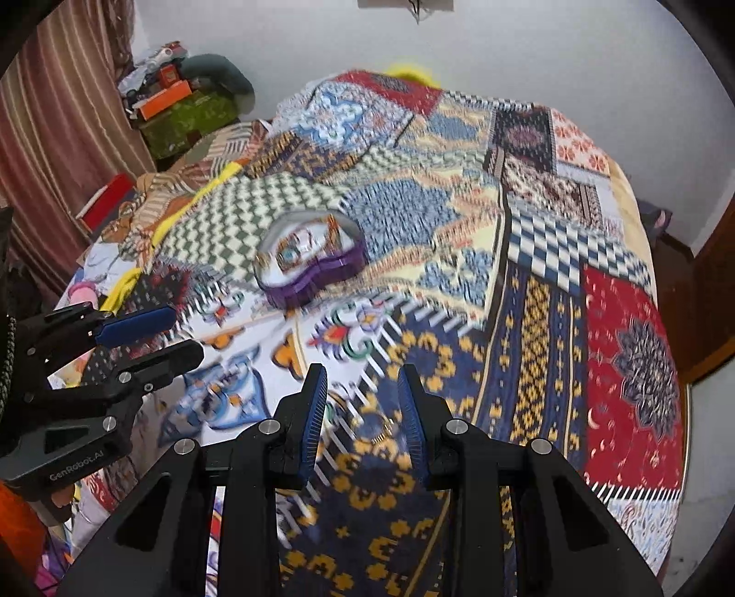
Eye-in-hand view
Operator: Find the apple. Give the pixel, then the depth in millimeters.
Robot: No apple in view.
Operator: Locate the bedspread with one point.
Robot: <528, 285>
